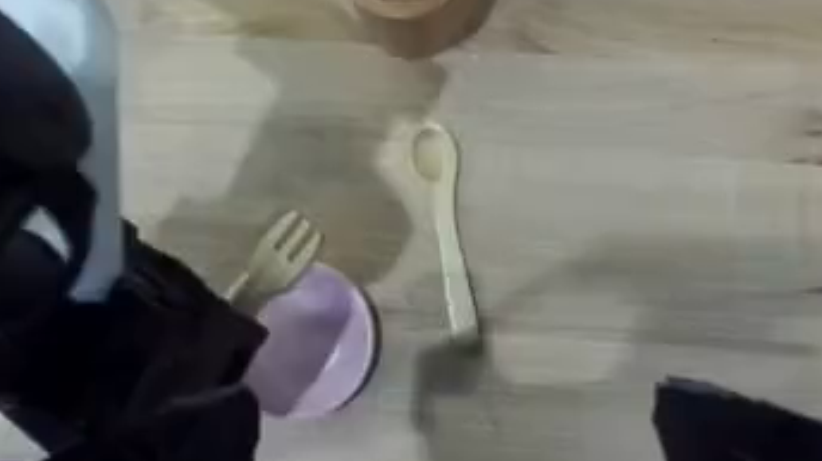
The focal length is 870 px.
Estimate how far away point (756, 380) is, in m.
0.423
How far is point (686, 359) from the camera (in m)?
0.425
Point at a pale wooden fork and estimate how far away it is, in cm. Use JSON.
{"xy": [287, 247], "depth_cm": 42.9}
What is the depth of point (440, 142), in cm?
42.9
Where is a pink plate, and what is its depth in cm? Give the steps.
Pixel: (314, 361)
Edge pixels: (272, 302), (351, 398)
Size in pixels = √((351 - 272)² + (398 - 302)²) = 124 px
Real size ≈ 6.1 cm
Distance = focal length · real size / size in pixels = 870 · 6.1 / 124 = 42.8 cm
